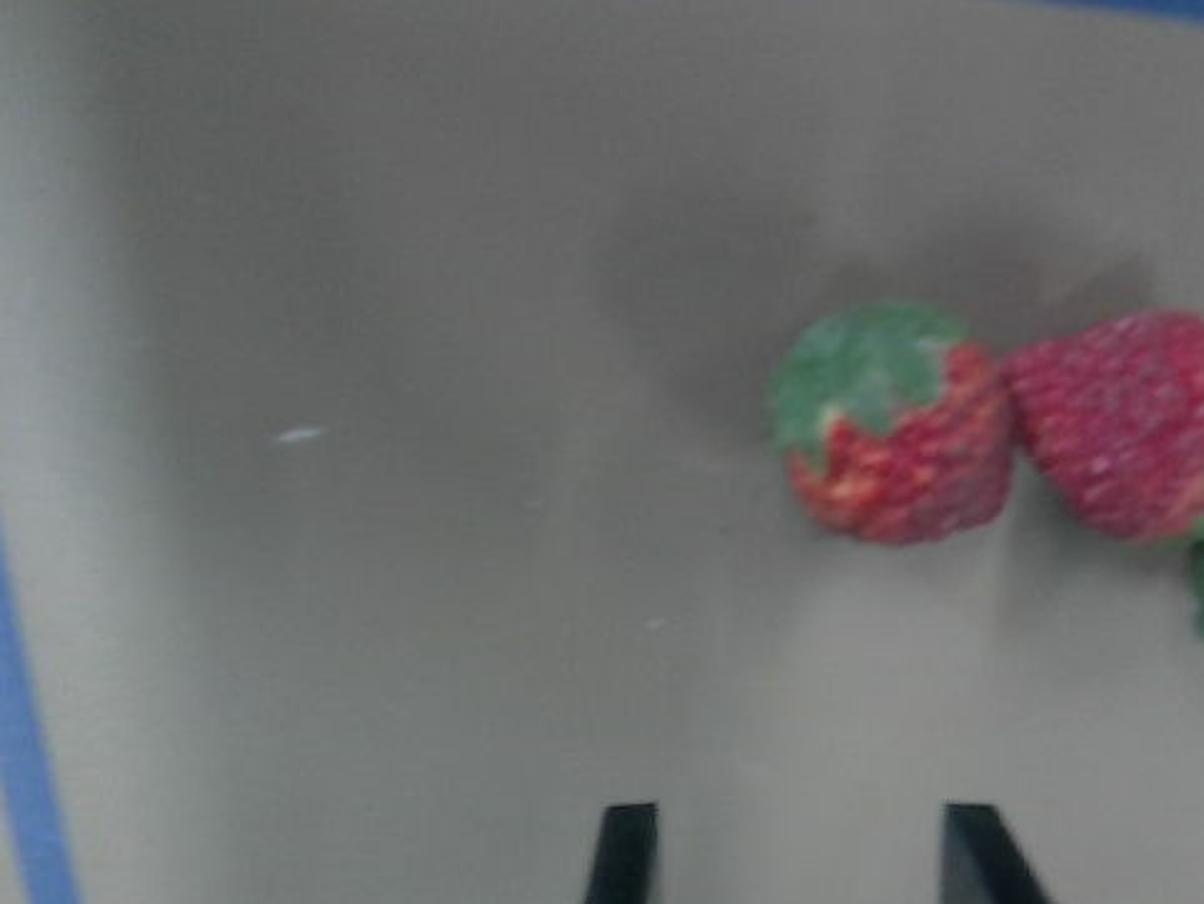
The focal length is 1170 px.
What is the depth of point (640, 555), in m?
0.187
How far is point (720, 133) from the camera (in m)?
0.152
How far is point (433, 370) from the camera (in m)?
0.168
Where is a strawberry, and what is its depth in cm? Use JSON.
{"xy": [890, 408], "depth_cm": 14.7}
